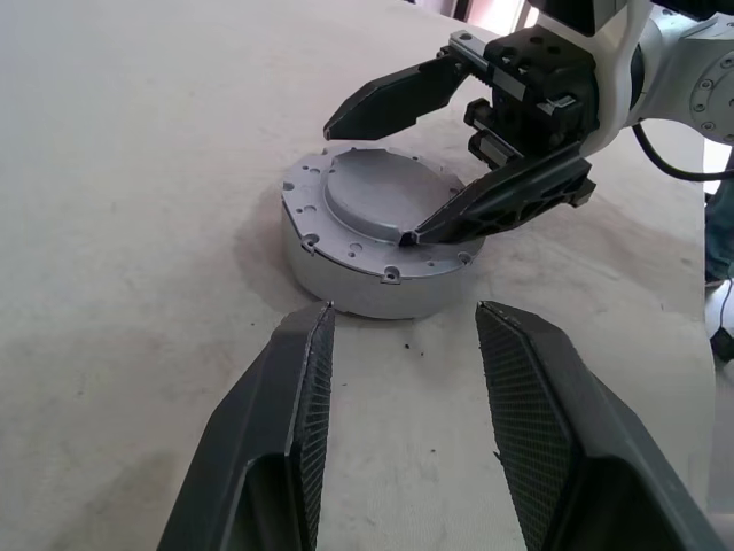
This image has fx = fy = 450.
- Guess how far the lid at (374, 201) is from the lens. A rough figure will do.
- 19 cm.
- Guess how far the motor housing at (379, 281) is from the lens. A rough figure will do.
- 17 cm.
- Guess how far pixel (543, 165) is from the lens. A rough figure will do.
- 18 cm.
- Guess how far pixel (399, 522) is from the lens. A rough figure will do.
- 13 cm.
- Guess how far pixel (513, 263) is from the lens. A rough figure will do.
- 23 cm.
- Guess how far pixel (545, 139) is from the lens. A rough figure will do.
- 19 cm.
